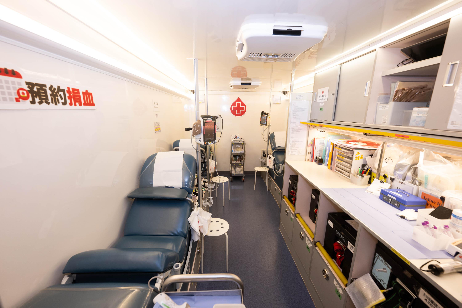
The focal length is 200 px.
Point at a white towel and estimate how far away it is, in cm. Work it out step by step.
Location: (168, 169)
Endpoints: (164, 186), (173, 151)
Span in pixels = sqrt((173 - 164)^2 + (186 - 151)^2) = 36 px
True span ≈ 33.1 cm
Distance = focal length * true span / span in pixels = 200 * 33.1 / 36 = 183.9 cm
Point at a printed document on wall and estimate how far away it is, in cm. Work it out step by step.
Location: (298, 127)
Endpoints: (296, 154), (300, 95)
Span in pixels = sqrt((300 - 296)^2 + (154 - 95)^2) = 59 px
True span ≈ 64.6 cm
Distance = focal length * true span / span in pixels = 200 * 64.6 / 59 = 219.0 cm
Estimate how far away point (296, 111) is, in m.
2.12
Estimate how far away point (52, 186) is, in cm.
106.9
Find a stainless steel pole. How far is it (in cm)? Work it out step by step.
Location: (197, 118)
Endpoints: (195, 58), (201, 205)
Span in pixels = sqrt((201 - 195)^2 + (205 - 58)^2) = 147 px
True span ≈ 149.8 cm
Distance = focal length * true span / span in pixels = 200 * 149.8 / 147 = 203.8 cm
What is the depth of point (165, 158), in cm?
185.6
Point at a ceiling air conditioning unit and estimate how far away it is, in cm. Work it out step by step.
Location: (278, 36)
Endpoints: (235, 45), (327, 27)
Span in pixels = sqrt((327 - 235)^2 + (45 - 27)^2) = 94 px
True span ≈ 62.3 cm
Distance = focal length * true span / span in pixels = 200 * 62.3 / 94 = 132.6 cm
